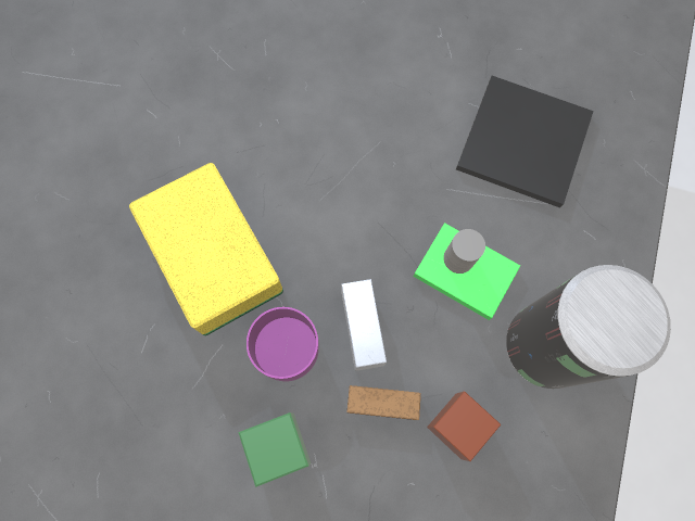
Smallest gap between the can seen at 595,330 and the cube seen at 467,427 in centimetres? 4.3
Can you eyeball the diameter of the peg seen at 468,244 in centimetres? 2.4
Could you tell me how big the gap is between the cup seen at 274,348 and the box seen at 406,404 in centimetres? 3.1
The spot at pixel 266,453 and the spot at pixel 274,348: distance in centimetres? 8.2
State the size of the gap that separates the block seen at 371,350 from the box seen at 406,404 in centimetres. 1.2
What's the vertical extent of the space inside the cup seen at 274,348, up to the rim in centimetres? 3.3
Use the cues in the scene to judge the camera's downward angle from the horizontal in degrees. 74
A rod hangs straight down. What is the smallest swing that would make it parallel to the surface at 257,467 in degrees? 89
